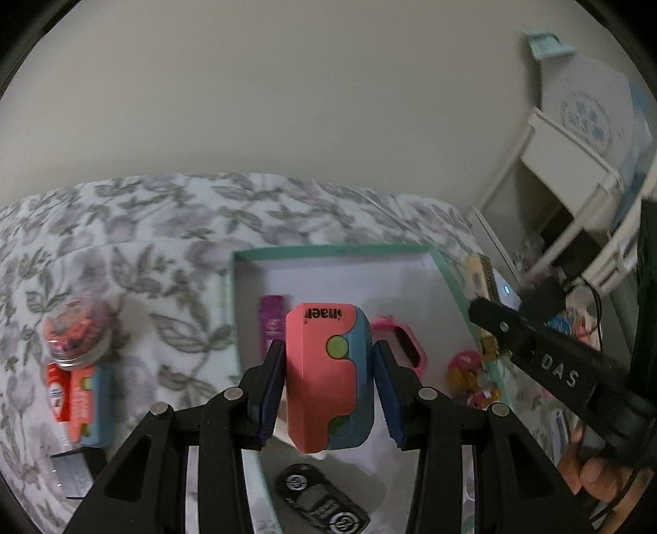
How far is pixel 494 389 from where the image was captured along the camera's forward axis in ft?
0.593

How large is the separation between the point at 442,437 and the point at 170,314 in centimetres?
21.3

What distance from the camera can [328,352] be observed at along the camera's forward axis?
0.336ft

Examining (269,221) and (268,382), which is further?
(269,221)

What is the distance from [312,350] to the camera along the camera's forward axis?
0.334ft

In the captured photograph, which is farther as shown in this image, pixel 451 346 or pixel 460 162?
pixel 460 162

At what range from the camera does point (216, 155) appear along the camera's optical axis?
11.94 inches

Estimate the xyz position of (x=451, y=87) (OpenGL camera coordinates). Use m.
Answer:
(0.187, 0.294, -0.261)

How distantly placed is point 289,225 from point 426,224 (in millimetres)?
214

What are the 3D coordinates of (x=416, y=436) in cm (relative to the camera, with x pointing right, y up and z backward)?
(2.7, -4.7, -6.3)

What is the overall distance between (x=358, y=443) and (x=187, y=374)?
0.139 m

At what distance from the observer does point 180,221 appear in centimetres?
24.7

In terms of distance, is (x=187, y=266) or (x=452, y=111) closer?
(x=187, y=266)

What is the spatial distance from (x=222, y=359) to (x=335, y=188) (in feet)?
0.913

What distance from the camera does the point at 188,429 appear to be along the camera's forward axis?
63mm

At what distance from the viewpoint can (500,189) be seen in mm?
434

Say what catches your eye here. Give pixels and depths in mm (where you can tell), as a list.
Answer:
- black remote (320, 503)
- purple tube (272, 324): 193 mm
- floral bedspread (164, 213): 247 mm
- teal-rimmed tray (328, 250): 241 mm

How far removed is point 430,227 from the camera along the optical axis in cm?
36.3
